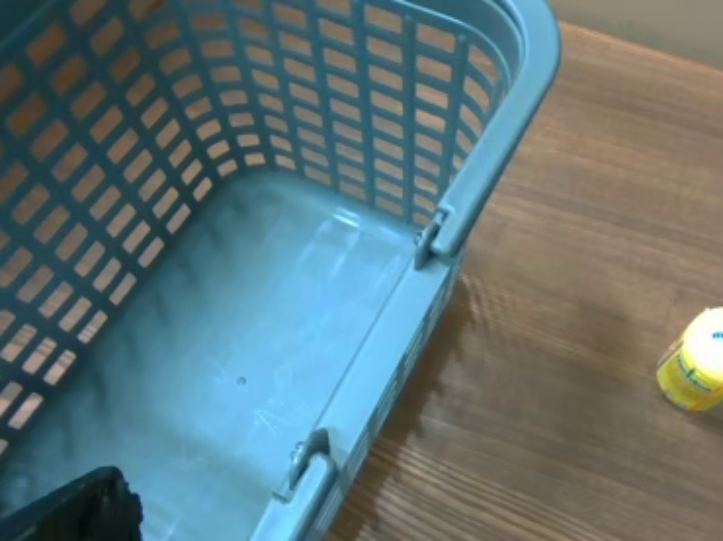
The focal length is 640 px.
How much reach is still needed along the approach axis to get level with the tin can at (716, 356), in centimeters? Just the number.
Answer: 30.2
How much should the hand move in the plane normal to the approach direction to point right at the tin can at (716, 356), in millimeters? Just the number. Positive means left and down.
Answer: (-183, 172)
